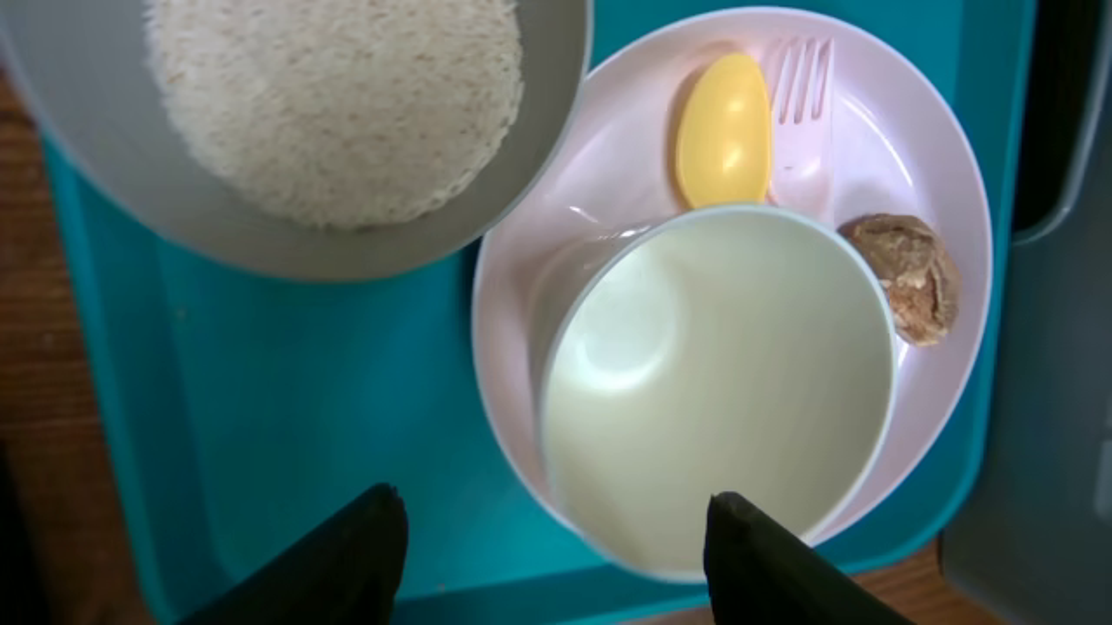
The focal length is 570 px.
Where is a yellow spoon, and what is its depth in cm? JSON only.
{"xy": [723, 139], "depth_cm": 17.7}
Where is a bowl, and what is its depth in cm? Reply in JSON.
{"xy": [75, 44], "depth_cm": 12.3}
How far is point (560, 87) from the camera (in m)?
0.142
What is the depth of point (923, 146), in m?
0.192
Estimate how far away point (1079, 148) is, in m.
0.187
